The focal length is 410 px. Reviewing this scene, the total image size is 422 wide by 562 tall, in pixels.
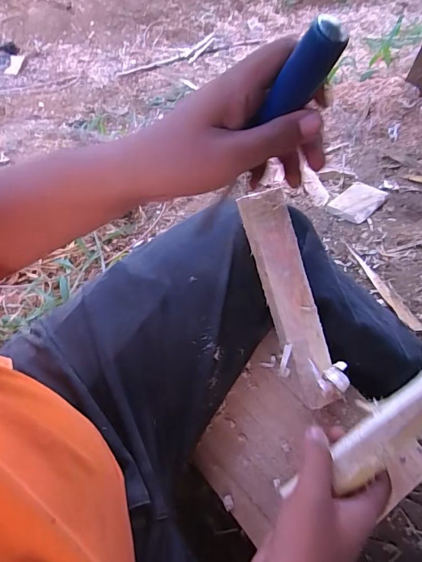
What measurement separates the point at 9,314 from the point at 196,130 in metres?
0.541

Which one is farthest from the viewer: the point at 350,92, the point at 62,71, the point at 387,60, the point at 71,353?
the point at 387,60

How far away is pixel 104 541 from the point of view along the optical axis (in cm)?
27.8

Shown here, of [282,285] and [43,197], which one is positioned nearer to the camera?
[43,197]

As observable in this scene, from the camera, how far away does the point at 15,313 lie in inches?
26.40

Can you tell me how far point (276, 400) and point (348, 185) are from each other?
85.1cm

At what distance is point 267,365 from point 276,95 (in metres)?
0.337

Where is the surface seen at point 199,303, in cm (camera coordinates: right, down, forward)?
(-1.3, 2.4, 43.8)

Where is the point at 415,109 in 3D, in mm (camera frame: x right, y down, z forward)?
(646, -543, 1298)

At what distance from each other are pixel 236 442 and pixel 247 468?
0.029 metres

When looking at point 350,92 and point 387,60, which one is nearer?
point 350,92

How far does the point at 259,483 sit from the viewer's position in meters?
0.453

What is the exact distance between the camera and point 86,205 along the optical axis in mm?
287

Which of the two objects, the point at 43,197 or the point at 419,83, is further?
the point at 419,83

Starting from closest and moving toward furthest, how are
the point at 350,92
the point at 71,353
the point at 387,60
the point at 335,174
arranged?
the point at 71,353
the point at 335,174
the point at 350,92
the point at 387,60

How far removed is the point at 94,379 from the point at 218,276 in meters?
0.164

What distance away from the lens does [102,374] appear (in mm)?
398

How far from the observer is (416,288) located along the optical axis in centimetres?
85.9

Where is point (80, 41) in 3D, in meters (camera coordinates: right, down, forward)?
(-0.571, -1.049, 1.795)

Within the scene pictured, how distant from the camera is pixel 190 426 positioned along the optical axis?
441 millimetres

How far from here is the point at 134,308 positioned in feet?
1.400

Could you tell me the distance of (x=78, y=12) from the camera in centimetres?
184.9

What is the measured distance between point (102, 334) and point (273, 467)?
0.789ft
